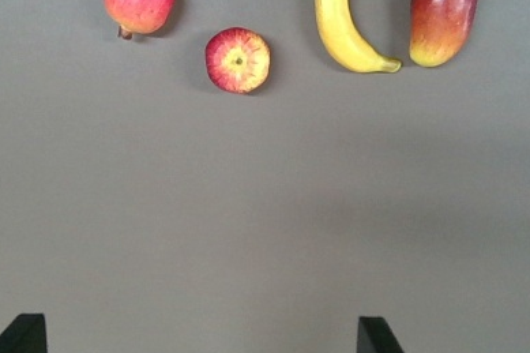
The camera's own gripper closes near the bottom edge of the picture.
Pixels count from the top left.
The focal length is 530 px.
**Give the straight-line distance between the apple seen at [237, 51] and the tool tip.
[A] 0.741 meters
[B] 0.438 meters
[C] 2.116 meters
[D] 1.252 meters**
B

